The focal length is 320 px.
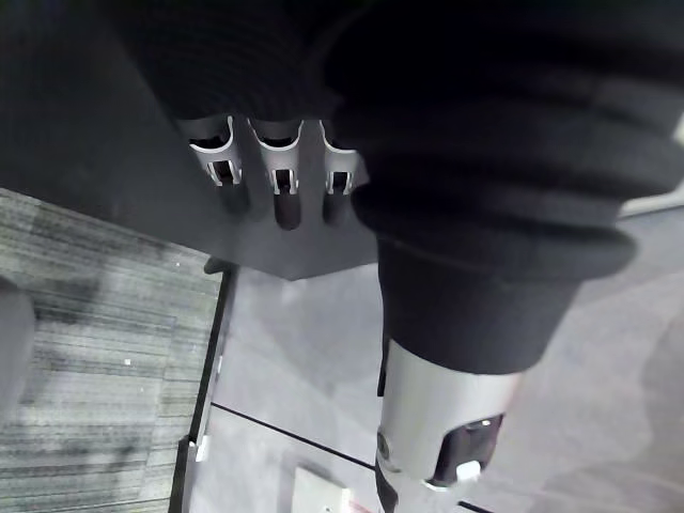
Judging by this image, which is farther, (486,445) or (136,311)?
(136,311)

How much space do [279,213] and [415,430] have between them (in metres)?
0.12

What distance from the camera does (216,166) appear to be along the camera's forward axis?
0.13m

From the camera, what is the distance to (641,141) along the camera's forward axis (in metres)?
0.06

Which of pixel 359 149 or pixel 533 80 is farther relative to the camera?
pixel 359 149

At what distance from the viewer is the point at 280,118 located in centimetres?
8.1

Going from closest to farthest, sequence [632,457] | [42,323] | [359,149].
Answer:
[359,149] → [632,457] → [42,323]

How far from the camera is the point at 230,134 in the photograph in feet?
0.37

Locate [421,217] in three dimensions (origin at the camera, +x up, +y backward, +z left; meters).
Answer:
(0.010, -0.064, -0.014)

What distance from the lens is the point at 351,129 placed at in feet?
0.24

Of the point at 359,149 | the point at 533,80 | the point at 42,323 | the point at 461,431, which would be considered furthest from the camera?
the point at 42,323

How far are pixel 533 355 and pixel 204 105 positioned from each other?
0.373 feet

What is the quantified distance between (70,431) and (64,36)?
0.61 metres

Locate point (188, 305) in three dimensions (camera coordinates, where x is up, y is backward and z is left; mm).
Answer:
(-79, -682, 341)

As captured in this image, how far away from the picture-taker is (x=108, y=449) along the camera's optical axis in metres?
0.56

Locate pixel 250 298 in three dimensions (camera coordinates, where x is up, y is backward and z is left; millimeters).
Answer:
(-68, -700, 217)

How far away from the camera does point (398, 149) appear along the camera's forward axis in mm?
67

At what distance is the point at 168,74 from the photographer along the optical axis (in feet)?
0.22

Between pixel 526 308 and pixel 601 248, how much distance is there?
0.02 meters

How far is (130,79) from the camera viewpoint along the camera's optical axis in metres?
0.21

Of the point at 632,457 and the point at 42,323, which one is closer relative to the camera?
the point at 632,457

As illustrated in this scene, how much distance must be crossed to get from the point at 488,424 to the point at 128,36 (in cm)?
13.2

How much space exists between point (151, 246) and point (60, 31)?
0.54m
